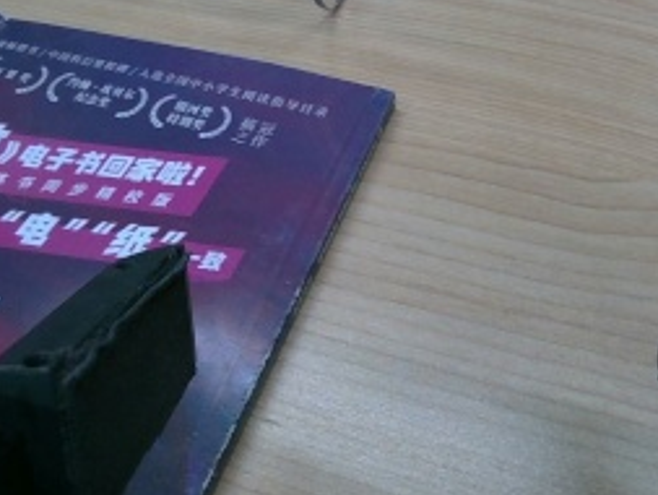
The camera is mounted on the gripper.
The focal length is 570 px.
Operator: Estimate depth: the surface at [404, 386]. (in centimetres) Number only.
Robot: 13.8
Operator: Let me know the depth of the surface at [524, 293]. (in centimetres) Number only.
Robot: 14.6
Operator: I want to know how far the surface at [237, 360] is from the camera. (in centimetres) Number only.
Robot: 14.1
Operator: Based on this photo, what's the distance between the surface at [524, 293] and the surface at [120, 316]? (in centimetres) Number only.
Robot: 10.6
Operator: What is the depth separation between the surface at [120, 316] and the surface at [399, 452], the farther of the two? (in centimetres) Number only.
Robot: 5.6
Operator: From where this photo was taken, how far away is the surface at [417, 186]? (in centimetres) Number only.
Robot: 17.0
